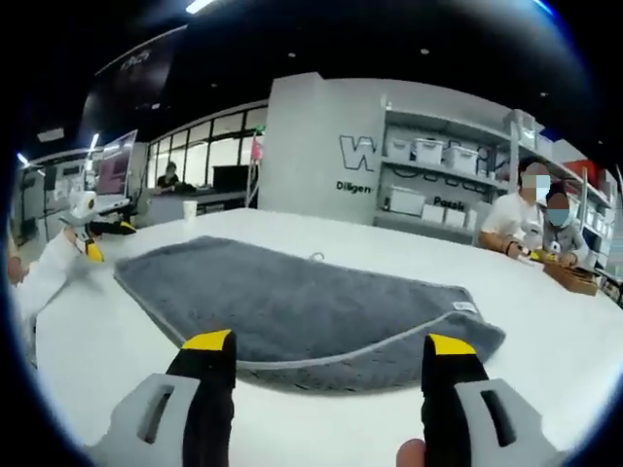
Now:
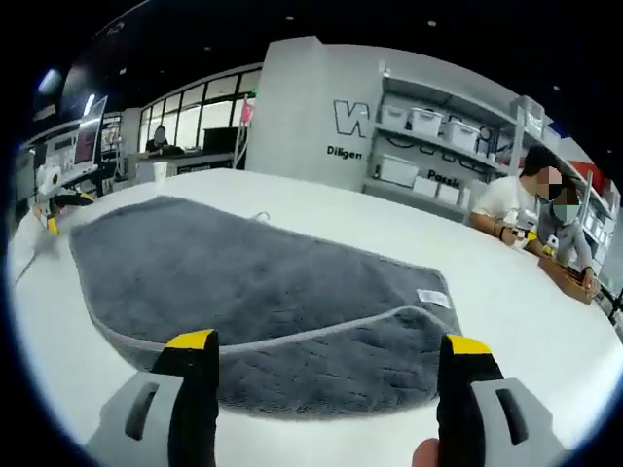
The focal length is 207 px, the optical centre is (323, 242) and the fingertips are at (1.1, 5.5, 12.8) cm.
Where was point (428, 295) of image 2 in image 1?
[461, 305]
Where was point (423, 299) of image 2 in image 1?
[458, 308]
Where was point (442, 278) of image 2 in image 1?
[467, 293]
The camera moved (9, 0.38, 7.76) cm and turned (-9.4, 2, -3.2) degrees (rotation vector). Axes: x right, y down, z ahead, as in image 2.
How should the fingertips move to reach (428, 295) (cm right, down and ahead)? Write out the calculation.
In image 1: (461, 305)
Lens distortion: too large to triangulate
Depth by eye: about 25.6 cm
Right of the camera: about 14.7 cm
Down from the camera: about 7.3 cm
From the fingertips = (right, down, depth) - fingertips = (14.7, 7.3, 25.6) - (1.1, 5.5, 12.8) = (13.6, 1.8, 12.8) cm
Would the fingertips close on that exact spot? no
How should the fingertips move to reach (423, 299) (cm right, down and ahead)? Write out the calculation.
In image 1: (458, 308)
Lens distortion: too large to triangulate
Depth by eye: about 24.8 cm
Right of the camera: about 13.5 cm
Down from the camera: about 7.6 cm
From the fingertips = (right, down, depth) - fingertips = (13.5, 7.6, 24.8) - (1.1, 5.5, 12.8) = (12.4, 2.1, 12.0) cm
Would the fingertips close on that exact spot? no
